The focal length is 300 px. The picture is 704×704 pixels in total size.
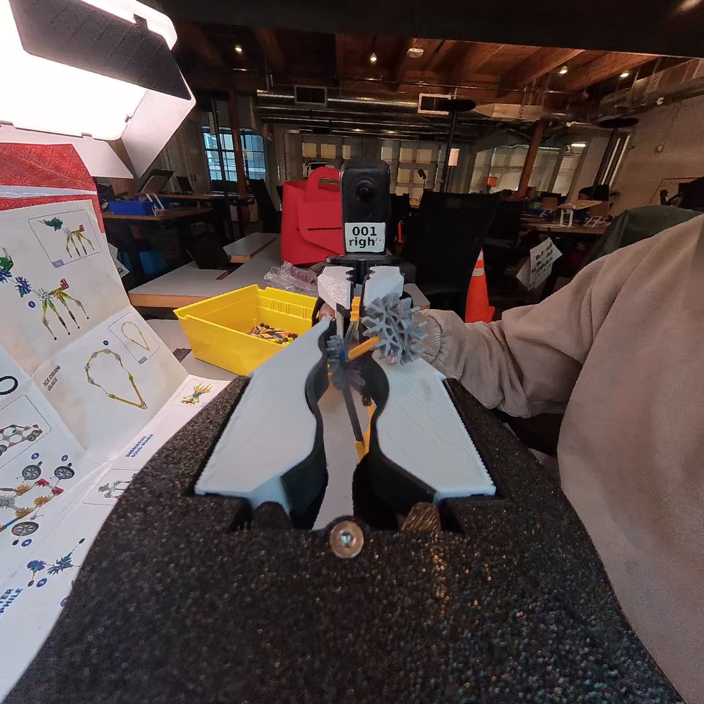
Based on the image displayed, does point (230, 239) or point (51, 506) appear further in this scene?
point (230, 239)

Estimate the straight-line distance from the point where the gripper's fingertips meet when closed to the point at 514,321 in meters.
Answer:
0.37

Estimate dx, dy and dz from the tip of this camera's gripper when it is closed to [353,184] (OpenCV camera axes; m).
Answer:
(0.001, -0.134, 0.110)

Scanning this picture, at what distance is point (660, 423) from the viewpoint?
26.4 cm

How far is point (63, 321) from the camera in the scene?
1.135ft

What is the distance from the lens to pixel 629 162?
16.168ft

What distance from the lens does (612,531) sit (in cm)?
27.7

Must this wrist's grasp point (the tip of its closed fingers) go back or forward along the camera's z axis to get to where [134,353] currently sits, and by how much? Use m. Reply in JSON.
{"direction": "forward", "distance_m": 0.281}

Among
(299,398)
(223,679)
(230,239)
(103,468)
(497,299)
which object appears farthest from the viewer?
(230,239)

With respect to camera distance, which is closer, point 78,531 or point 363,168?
point 363,168

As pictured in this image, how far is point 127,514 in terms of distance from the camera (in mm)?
59

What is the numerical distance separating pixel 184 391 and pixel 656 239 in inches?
26.15

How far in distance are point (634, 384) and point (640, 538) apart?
137mm

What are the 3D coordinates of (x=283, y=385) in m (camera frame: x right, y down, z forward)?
(-0.022, 0.011, 0.093)

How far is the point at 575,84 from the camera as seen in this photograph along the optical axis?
4892 mm

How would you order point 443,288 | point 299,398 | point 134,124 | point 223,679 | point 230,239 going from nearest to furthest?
point 223,679
point 299,398
point 134,124
point 443,288
point 230,239

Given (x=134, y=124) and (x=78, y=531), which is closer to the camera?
(x=78, y=531)

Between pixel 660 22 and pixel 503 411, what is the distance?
193.19 inches

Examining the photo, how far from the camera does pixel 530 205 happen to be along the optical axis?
4846mm

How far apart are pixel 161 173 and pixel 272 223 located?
1114 mm

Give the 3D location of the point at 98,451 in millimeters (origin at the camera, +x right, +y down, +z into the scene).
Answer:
(-317, 124, 369)

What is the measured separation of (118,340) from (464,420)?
1.613ft

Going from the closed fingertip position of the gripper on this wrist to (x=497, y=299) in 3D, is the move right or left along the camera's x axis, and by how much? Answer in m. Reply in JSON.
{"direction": "right", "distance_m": 1.647}

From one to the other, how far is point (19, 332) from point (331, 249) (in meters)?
0.79

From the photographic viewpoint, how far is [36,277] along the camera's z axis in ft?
1.04

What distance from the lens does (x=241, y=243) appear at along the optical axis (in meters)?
1.44

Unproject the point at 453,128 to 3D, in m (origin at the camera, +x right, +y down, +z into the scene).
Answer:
(1.472, -3.251, 4.290)
